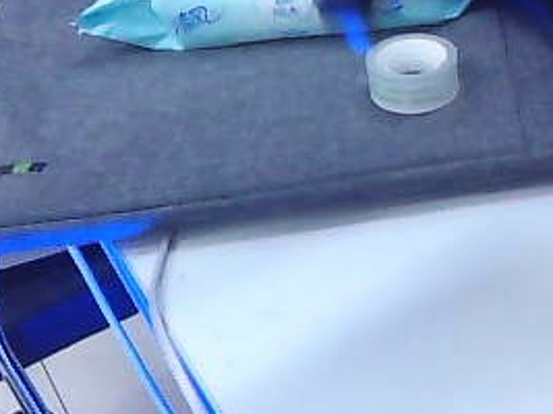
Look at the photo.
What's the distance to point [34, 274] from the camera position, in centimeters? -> Its depth is about 99.7 centimeters.
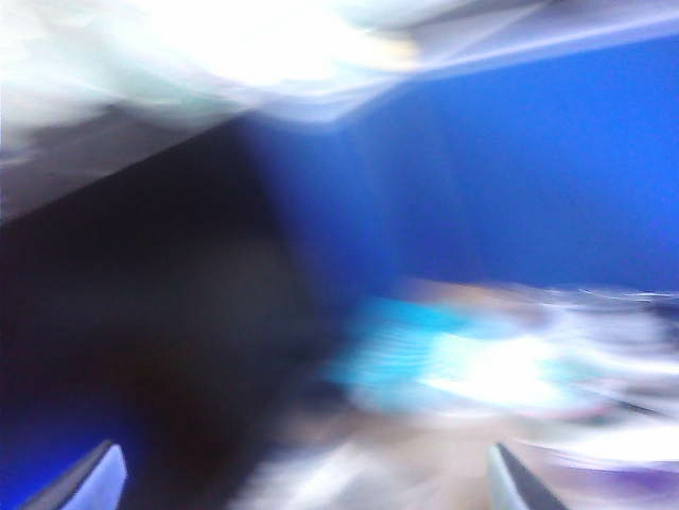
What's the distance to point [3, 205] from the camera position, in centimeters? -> Its depth is about 33.8 centimeters.
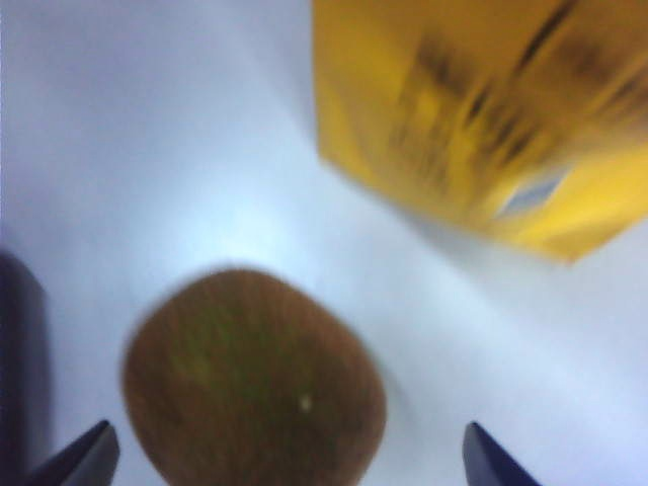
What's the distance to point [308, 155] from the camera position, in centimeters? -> Its depth is about 16.5 centimeters.
